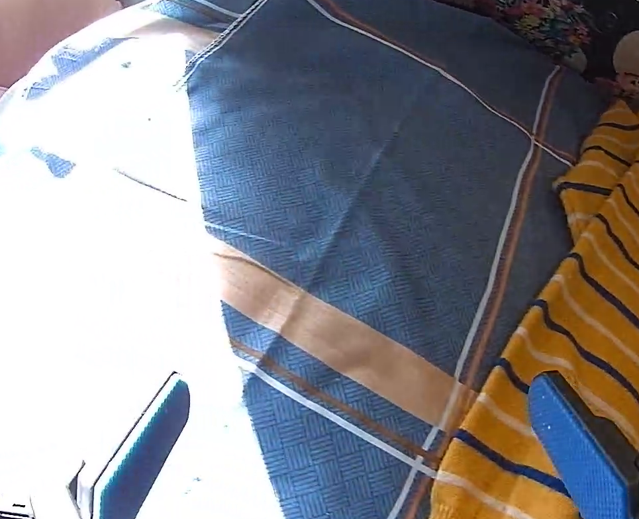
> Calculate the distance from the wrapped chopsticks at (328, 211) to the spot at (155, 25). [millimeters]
Not found
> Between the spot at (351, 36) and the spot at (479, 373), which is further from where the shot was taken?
The spot at (351, 36)
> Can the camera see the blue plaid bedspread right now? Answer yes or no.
Yes
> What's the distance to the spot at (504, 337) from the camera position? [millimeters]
About 195 millimetres
